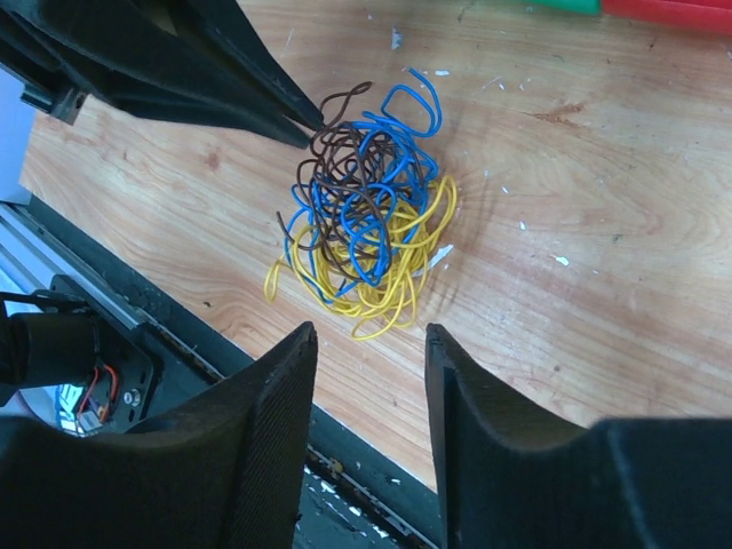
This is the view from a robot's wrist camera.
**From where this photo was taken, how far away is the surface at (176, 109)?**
8.2 in

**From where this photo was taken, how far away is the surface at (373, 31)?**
11.9 in

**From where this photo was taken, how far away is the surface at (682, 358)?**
7.7 in

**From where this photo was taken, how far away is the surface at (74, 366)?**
16.8 in

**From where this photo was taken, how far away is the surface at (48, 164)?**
22.0 in

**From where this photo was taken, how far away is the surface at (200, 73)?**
6.7 in

